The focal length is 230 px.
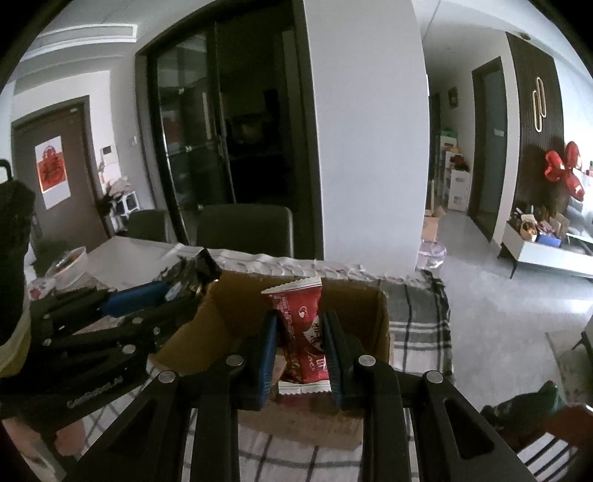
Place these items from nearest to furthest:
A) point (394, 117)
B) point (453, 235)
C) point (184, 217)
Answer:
point (394, 117) → point (184, 217) → point (453, 235)

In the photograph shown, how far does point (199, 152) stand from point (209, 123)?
10.04 inches

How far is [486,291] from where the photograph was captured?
132.1 centimetres

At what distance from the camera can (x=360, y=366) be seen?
0.071 m

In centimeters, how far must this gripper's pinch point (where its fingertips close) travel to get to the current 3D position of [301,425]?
11.8

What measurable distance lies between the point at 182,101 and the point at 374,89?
4.641ft

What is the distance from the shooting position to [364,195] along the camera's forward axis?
119.6 cm

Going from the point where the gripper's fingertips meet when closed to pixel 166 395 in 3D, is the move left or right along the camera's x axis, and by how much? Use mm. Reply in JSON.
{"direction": "left", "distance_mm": 43}

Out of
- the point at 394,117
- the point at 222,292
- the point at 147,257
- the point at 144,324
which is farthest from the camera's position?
the point at 394,117

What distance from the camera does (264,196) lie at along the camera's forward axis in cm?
160.0

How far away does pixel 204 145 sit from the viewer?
57.92 inches

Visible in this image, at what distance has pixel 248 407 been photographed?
0.060 m

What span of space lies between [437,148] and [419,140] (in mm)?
2842

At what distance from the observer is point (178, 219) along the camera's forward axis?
74.65 inches

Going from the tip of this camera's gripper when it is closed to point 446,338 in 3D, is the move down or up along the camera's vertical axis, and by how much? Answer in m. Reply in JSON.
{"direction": "down", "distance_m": 0.105}

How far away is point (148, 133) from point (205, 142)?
2.199 feet

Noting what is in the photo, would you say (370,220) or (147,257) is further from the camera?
(370,220)

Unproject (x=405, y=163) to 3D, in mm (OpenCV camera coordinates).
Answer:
(546, -476, 1032)

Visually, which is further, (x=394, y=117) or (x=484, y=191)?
(x=484, y=191)

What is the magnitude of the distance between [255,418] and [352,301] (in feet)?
0.552

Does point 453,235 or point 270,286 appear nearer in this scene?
point 270,286

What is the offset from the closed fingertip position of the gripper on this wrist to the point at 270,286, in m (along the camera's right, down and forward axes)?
(-0.037, 0.000, 0.141)

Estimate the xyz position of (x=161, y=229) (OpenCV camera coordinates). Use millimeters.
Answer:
(-556, -103, 795)

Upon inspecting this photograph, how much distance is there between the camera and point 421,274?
1.557 feet

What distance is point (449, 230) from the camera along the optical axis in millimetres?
2219

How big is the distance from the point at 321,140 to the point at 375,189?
1.289 feet

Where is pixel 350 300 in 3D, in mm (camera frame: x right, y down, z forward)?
(56, 50, 250)
